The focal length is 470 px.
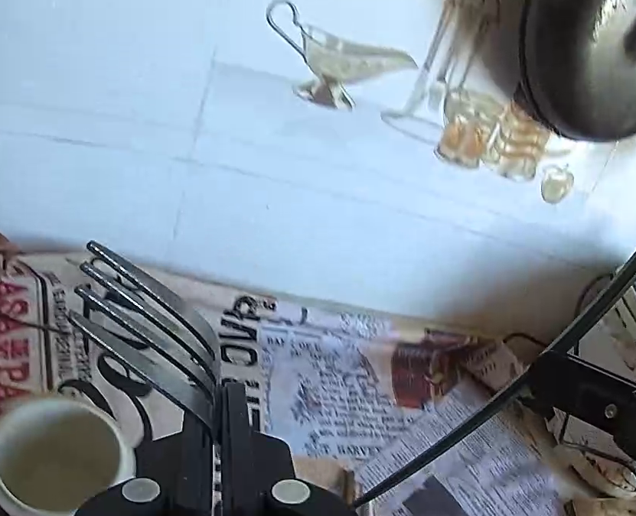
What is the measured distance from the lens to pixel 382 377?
524mm

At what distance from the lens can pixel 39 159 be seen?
1.207 feet

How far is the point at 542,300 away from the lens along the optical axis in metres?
0.586

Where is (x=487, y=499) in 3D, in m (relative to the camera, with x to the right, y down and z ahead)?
(0.189, 0.245, 0.426)

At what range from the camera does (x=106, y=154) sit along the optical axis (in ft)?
1.252

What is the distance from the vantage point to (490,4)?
14.05 inches

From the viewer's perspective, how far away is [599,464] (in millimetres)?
458

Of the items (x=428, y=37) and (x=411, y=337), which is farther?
(x=411, y=337)

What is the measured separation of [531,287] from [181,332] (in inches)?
21.40

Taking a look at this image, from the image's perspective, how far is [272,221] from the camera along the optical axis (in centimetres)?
45.3

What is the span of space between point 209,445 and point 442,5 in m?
0.388

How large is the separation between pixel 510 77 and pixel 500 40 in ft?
0.124

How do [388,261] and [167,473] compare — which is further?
[388,261]

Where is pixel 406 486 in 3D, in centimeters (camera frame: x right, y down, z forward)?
(9.4, 21.6, 41.2)

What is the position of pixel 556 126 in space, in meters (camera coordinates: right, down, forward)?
(0.239, -0.127, 0.407)

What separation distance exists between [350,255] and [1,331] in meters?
0.363

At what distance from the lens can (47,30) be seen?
0.305 m

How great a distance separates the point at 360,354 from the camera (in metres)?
0.541

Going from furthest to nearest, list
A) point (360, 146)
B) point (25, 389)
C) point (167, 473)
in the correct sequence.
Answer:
point (360, 146) > point (25, 389) > point (167, 473)

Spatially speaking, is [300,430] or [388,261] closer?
[300,430]

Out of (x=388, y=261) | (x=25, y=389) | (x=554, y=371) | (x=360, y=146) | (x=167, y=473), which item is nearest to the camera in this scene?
(x=167, y=473)

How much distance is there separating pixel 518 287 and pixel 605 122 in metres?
0.247

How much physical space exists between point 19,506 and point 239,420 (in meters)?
0.192
